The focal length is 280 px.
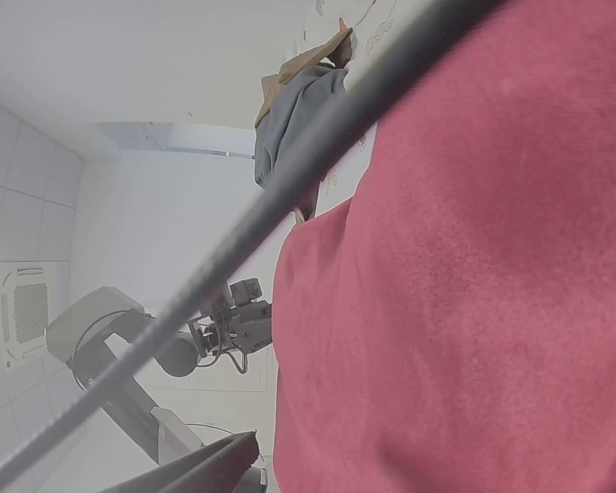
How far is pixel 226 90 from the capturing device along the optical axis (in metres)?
1.756

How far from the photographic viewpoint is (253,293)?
376mm

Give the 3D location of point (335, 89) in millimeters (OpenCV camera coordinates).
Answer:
(37, -286, 485)

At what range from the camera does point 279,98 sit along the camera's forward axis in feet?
1.728

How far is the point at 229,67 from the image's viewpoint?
1.505m

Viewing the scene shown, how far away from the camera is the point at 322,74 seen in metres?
0.508

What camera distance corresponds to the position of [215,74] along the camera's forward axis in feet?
5.209

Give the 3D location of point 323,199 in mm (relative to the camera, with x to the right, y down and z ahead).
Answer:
(28, -91, 545)

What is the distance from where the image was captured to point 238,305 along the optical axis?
0.371 m

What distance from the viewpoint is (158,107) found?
201.6 cm

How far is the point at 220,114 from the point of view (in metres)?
2.069
